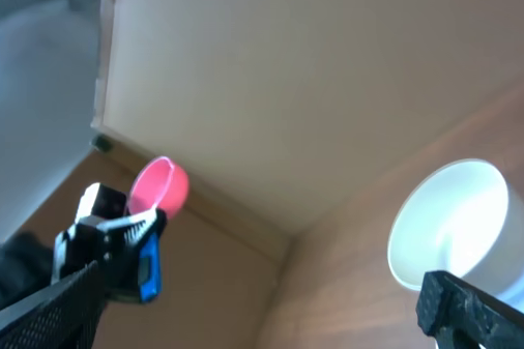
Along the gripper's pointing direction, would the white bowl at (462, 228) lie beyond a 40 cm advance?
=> No
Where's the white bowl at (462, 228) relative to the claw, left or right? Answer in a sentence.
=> The side of the gripper that the white bowl at (462, 228) is on is the right.
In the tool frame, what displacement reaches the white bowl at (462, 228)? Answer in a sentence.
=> It's 25.1 cm to the right, 18.6 cm down and 28.7 cm forward.
